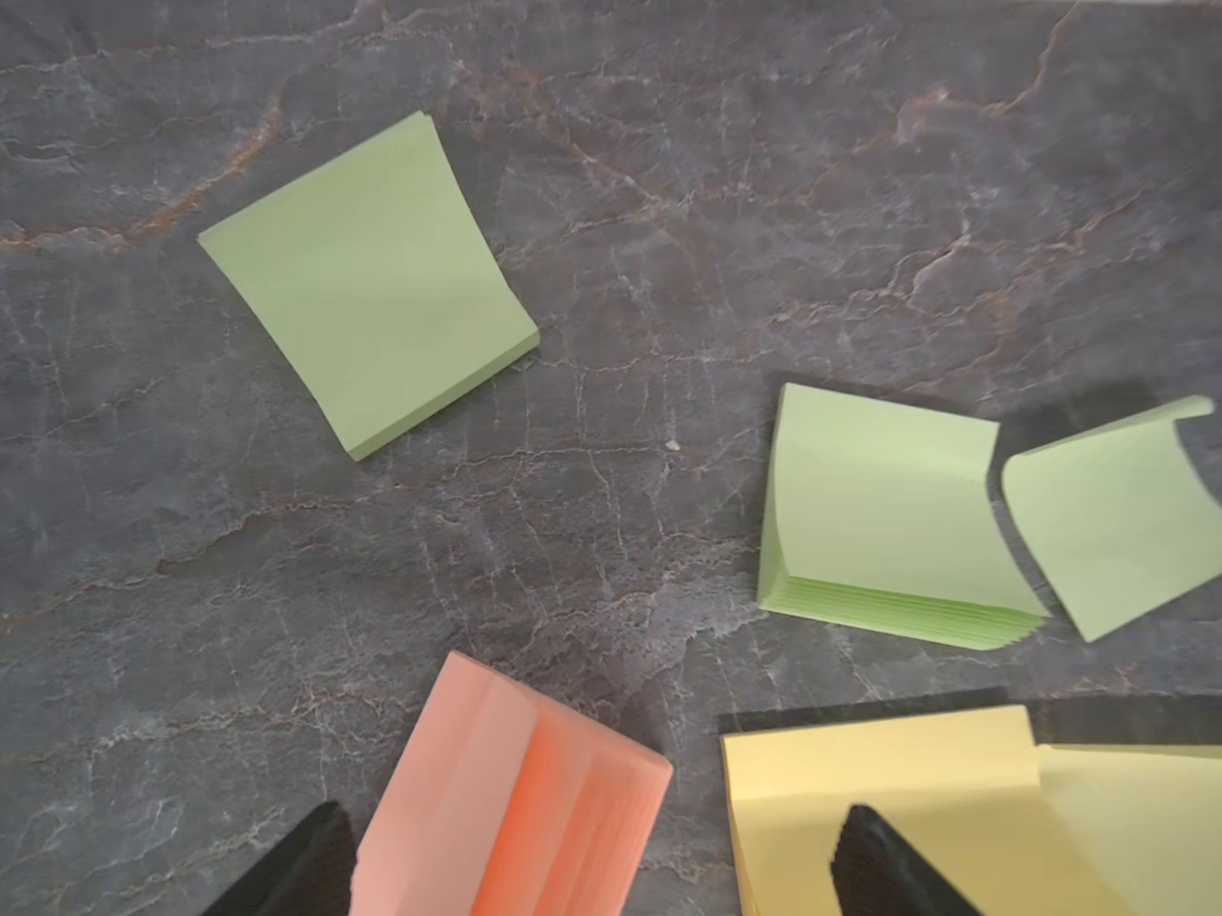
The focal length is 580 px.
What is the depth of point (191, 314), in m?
0.205
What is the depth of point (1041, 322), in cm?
22.1
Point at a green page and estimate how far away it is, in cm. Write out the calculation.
Location: (357, 262)
Opposite edges: (280, 346), (479, 231)
Span in pixels = sqrt((479 - 280)^2 + (346 - 231)^2) = 230 px
True span: about 7.4 cm
Depth = focal length * true span / span in pixels = 580 * 7.4 / 230 = 18.7 cm
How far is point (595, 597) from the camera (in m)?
0.192
